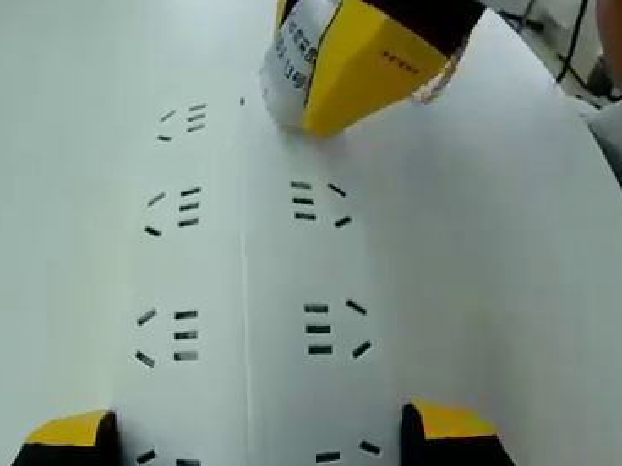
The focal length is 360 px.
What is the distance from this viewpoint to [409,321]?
5.61 inches

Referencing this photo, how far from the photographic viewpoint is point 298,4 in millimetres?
101

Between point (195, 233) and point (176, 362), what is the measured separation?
0.04 meters

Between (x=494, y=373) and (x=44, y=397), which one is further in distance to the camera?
(x=494, y=373)

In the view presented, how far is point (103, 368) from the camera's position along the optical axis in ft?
0.38

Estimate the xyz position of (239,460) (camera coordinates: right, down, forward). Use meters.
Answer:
(-0.016, 0.059, 0.078)

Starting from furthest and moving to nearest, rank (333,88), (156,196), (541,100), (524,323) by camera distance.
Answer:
(541,100)
(524,323)
(156,196)
(333,88)

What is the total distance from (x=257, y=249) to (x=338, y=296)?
1.14 inches

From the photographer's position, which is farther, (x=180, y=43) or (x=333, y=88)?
(x=180, y=43)

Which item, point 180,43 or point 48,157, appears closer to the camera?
point 48,157

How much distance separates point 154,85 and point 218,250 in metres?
0.15

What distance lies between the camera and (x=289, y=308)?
0.10m

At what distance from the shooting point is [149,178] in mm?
128

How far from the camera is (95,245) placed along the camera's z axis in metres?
0.14

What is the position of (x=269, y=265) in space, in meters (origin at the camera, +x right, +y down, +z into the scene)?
(-0.013, 0.010, 0.108)

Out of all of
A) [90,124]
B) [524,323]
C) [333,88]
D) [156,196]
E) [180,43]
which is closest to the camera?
[333,88]

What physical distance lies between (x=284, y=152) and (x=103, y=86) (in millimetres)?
150

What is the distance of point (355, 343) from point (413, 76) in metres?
0.08

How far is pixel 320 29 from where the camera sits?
0.09 metres

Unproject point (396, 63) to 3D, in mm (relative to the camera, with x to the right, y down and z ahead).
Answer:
(23, -42, 81)

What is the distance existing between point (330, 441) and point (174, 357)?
1.97 inches

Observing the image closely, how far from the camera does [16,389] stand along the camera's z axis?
0.339ft

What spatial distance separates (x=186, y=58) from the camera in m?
0.21
